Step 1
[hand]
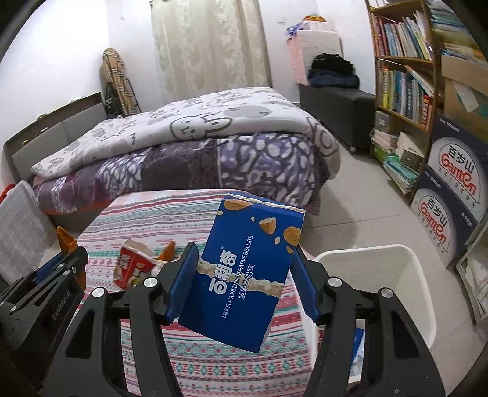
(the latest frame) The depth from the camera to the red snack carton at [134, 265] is 26.6 cm.
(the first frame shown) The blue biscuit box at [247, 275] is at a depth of 10.0 cm.
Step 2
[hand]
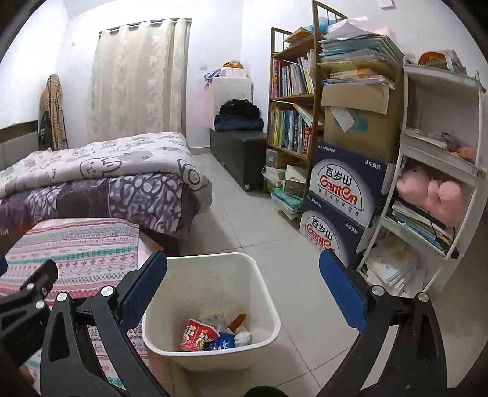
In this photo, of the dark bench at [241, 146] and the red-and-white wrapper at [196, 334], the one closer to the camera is the red-and-white wrapper.
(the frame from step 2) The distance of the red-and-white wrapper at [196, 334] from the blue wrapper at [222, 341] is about 7.9 cm.
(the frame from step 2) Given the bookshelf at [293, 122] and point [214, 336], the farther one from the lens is the bookshelf at [293, 122].
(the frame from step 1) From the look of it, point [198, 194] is 48.4 cm from the camera.
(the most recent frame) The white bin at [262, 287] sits 32.2 cm from the camera.
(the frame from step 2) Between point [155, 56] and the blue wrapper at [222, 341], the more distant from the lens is point [155, 56].
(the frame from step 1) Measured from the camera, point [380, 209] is 68.1 cm away.
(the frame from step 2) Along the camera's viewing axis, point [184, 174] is 64.5 cm out.
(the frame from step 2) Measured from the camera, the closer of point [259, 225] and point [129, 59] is point [259, 225].
